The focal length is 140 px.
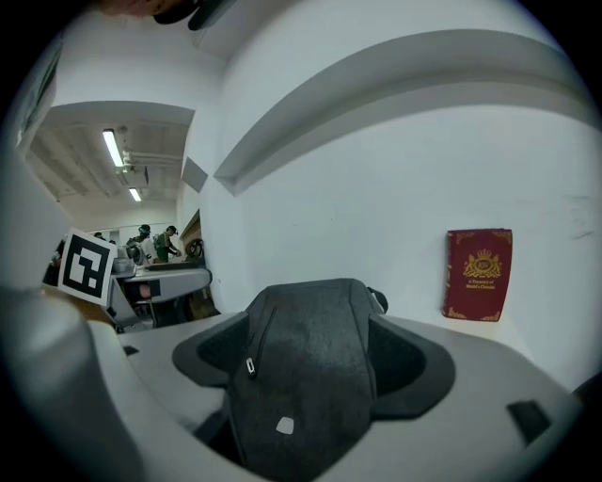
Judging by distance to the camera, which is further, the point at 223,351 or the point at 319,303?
the point at 319,303

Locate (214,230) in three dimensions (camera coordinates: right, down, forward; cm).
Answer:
(-60.9, -9.0, 89.6)

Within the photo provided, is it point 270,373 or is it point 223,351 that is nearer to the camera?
point 223,351

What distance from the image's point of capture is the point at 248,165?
0.822m

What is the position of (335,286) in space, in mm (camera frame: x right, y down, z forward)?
(84, 112, 352)

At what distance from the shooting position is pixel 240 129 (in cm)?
56.7

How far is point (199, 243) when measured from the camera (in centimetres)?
112.4

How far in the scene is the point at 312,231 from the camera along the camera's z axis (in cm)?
55.9

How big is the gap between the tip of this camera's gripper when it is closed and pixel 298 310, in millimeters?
205

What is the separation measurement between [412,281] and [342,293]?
221mm

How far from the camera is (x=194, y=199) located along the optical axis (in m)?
1.556

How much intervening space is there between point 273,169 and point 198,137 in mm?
747

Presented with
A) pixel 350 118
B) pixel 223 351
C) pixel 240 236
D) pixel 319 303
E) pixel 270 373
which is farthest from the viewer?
pixel 240 236

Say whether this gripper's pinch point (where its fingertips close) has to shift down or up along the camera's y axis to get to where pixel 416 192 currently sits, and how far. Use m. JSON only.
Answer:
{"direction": "up", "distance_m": 0.191}

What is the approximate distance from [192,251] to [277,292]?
3.677 feet

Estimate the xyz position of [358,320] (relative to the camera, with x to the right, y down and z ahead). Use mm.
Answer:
(107, 147, 241)

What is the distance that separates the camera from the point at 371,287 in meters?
0.422

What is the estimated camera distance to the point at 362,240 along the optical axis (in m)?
0.433

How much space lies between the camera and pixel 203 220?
1027 mm

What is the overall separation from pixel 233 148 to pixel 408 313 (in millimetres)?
1025

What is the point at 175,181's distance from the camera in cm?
317.0

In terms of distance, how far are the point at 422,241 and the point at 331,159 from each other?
40.0 cm

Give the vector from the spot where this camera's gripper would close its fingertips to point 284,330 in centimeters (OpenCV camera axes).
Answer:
(-2.8, 11.9, 14.5)

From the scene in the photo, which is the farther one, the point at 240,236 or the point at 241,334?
the point at 240,236

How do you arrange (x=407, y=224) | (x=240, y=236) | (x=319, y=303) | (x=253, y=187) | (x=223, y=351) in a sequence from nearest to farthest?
(x=223, y=351) < (x=319, y=303) < (x=407, y=224) < (x=253, y=187) < (x=240, y=236)

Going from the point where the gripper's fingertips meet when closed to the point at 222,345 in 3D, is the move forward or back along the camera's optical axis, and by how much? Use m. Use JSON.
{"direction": "back", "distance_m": 0.051}

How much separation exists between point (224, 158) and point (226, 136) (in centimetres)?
15.6
